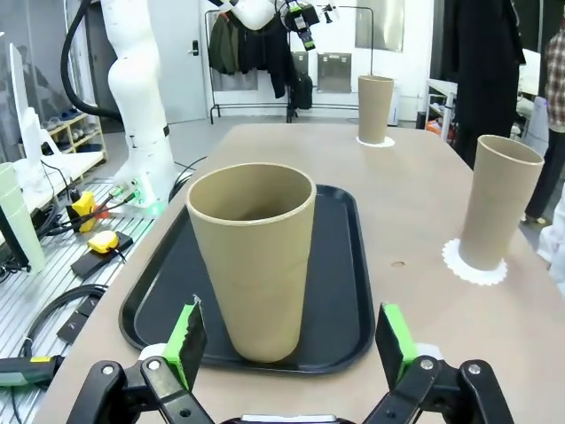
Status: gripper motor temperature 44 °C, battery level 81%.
Question: From where the camera is, is the spot at [481, 363] the more distant one compared to the spot at [463, 38]?
Answer: no

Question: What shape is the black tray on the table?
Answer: A rectangle with rounded corners

Question: Depth to the spot at [196, 86], please.
Answer: around 3829mm

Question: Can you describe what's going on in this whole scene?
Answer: A gripper with black fingers and green pads is facing a tan cup that stands on a black tray. Two more tan cups stand on white mats on the light brown table. Behind them are a white robot arm, cables and equipment on the left, and a rack of dark clothes near the back wall.

Question: Can you tell if the cup at [252, 256] is more than 120mm away from the camera?
Answer: yes

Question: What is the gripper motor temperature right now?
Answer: 44 °C

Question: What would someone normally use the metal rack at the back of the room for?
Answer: Hanging up clothes

Question: Need the camera-distance difference: the spot at [499, 28] minus the spot at [73, 263].
Answer: around 877mm

